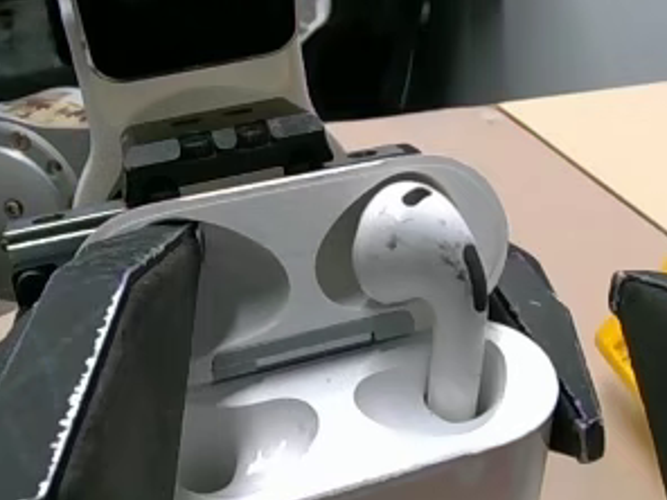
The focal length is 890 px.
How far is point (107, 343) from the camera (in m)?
0.07
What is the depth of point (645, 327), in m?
0.10
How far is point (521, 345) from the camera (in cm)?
11.9
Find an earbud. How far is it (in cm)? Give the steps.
Pixel: (413, 253)
Endpoints: (378, 193), (480, 371)
Size in pixels = √((480 - 378)² + (371 - 193)²) = 205 px
Physical size ≈ 2.7 cm
Distance = focal length × physical size / size in pixels = 890 × 2.7 / 205 = 11.7 cm
